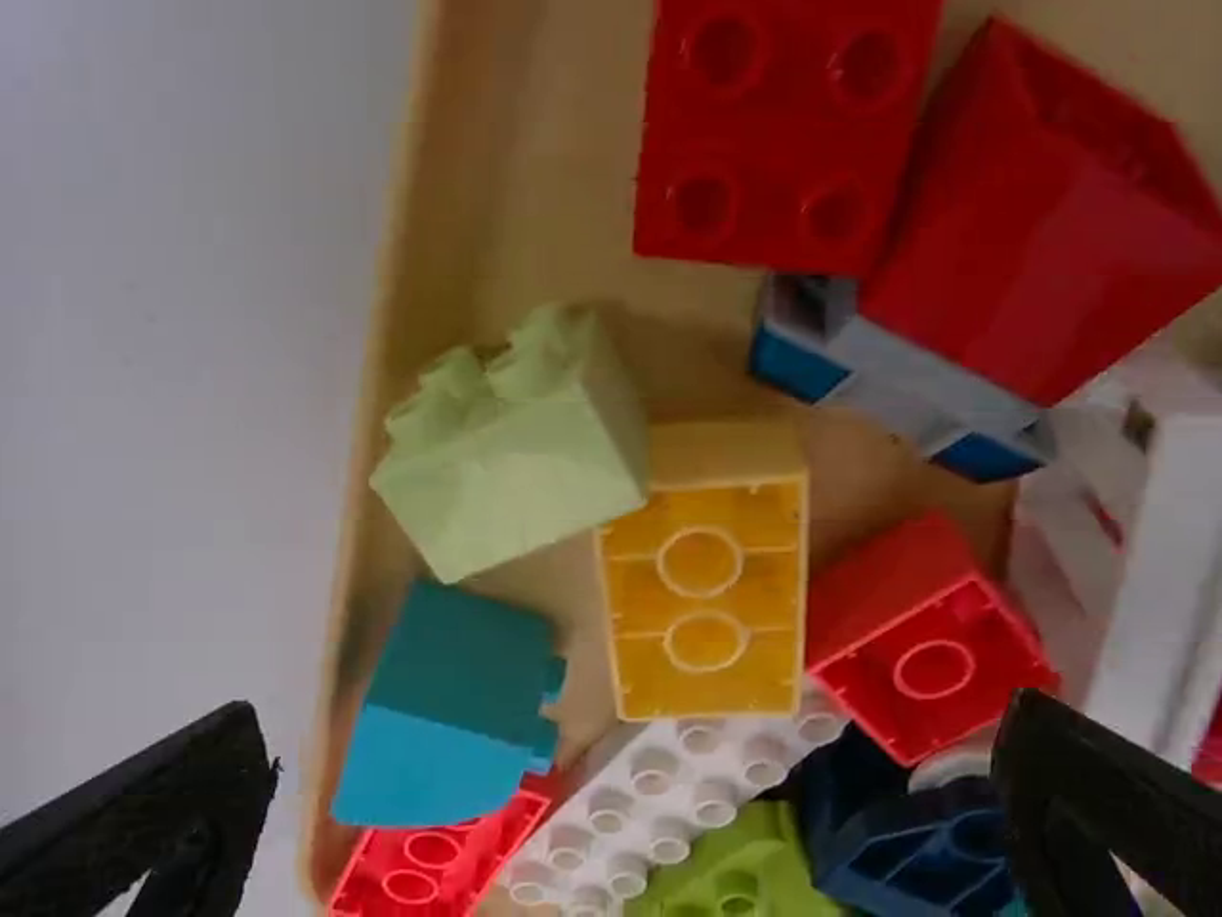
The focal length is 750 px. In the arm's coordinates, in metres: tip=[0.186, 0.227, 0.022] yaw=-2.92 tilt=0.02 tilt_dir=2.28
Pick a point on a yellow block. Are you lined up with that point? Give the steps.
Yellow block: pixel (703, 623)
Going straight down, the gripper lands at: (628, 603)
Error right in the image ≈ 0.012 m
Error up in the image ≈ -0.005 m
Image right, in the arm's axes = (cos(yaw), sin(yaw)) = (cos(-2.92), sin(-2.92)) = (-0.976, -0.220)
Image up, in the arm's axes = (-sin(yaw), cos(yaw)) = (0.220, -0.976)
Move = error right * image right + error up * image up = 0.012 * (-0.976, -0.220) + (-0.005) * (0.220, -0.976) = (-0.013, 0.002) m
Goal = tip + move = (0.186, 0.227) + (-0.013, 0.002) = (0.173, 0.229) m
Length of the move = sqrt((-0.013)^2 + 0.002^2) = 0.013 m
Lined up (within 0.02 m)? 0.013 < 0.02, so yes
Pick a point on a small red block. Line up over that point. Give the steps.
Small red block: pixel (932, 631)
Going straight down, the gripper lands at: (628, 603)
Error right in the image ≈ 0.049 m
Error up in the image ≈ -0.005 m
Image right, in the arm's axes = (cos(yaw), sin(yaw)) = (cos(-2.92), sin(-2.92)) = (-0.976, -0.220)
Image up, in the arm's axes = (-sin(yaw), cos(yaw)) = (0.220, -0.976)
Move = error right * image right + error up * image up = 0.049 * (-0.976, -0.220) + (-0.005) * (0.220, -0.976) = (-0.049, -0.006) m
Goal = tip + move = (0.186, 0.227) + (-0.049, -0.006) = (0.137, 0.221) m
Length of the move = sqrt((-0.049)^2 + (-0.006)^2) = 0.049 m
Lined up before the move (within 0.02 m)? 0.049 >= 0.02, so no
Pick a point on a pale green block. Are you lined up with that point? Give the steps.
Pale green block: pixel (520, 449)
Going straight down, the gripper lands at: (628, 603)
Error right in the image ≈ -0.014 m
Error up in the image ≈ 0.032 m
Image right, in the arm's axes = (cos(yaw), sin(yaw)) = (cos(-2.92), sin(-2.92)) = (-0.976, -0.220)
Image up, in the arm's axes = (-sin(yaw), cos(yaw)) = (0.220, -0.976)
Move = error right * image right + error up * image up = -0.014 * (-0.976, -0.220) + 0.032 * (0.220, -0.976) = (0.021, -0.028) m
Goal = tip + move = (0.186, 0.227) + (0.021, -0.028) = (0.207, 0.199) m
Length of the move = sqrt(0.021^2 + (-0.028)^2) = 0.035 m
Lined up (within 0.02 m)? 0.035 >= 0.02, so no
